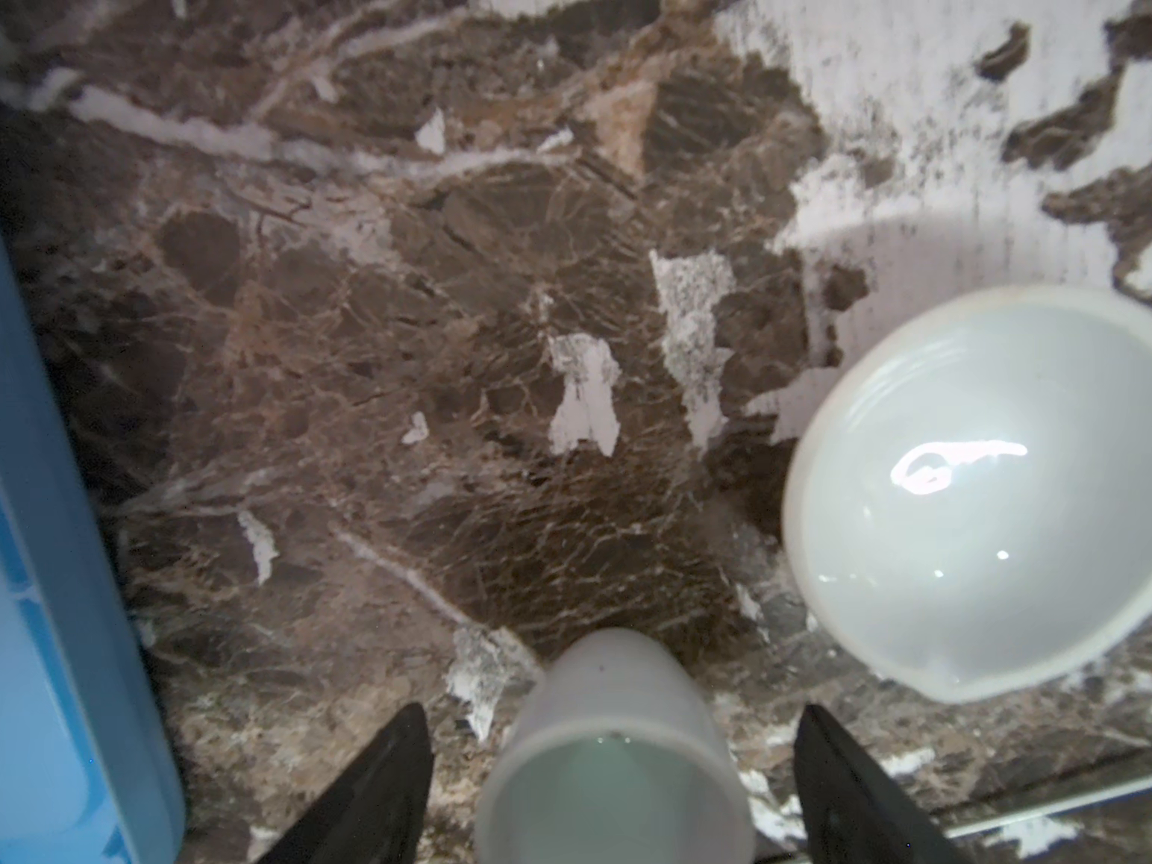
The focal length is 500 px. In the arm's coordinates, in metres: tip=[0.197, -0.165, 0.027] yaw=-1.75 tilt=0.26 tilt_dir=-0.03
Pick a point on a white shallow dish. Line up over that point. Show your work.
White shallow dish: pixel (1004, 497)
Going straight down, the gripper lands at: (608, 662)
Gap right in the picture ≈ 0.069 m
Gap up in the picture ≈ 0.043 m
Picture right, in the arm's axes = (cos(yaw), sin(yaw)) = (cos(-1.75), sin(-1.75)) = (-0.178, -0.984)
Picture up, in the arm's axes = (-sin(yaw), cos(yaw)) = (0.984, -0.178)
Move = gap right × picture right + gap up × picture up = 0.069 × (-0.178, -0.984) + 0.043 × (0.984, -0.178) = (0.030, -0.076) m
Goal = tip + move = (0.197, -0.165) + (0.030, -0.076) = (0.227, -0.241) m
Distance to move = √(0.030² + (-0.076)²) = 0.082 m
Lined up before the move (within 0.02 m)? 0.082 ≥ 0.02, so no
